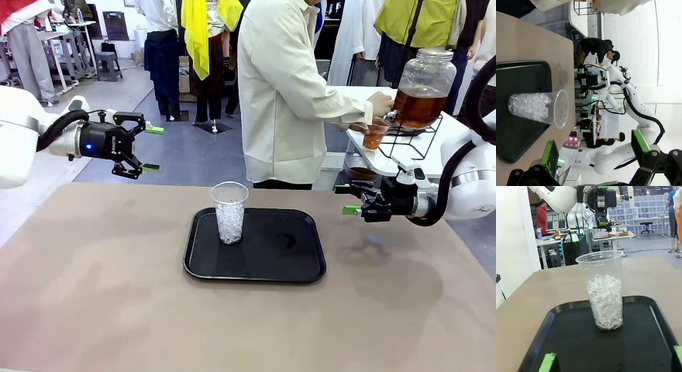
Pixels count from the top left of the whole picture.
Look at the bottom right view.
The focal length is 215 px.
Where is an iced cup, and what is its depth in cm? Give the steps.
Position in the image: (602, 290)
Edge pixels: (599, 251), (599, 328)
Apparent span = 328 - 251 = 77 px
Real span ≈ 14.8 cm
Distance = focal length * real span / apparent span = 215 * 14.8 / 77 = 41.3 cm
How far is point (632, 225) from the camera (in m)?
5.443
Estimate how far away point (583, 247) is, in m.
3.112
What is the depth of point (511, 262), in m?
1.894
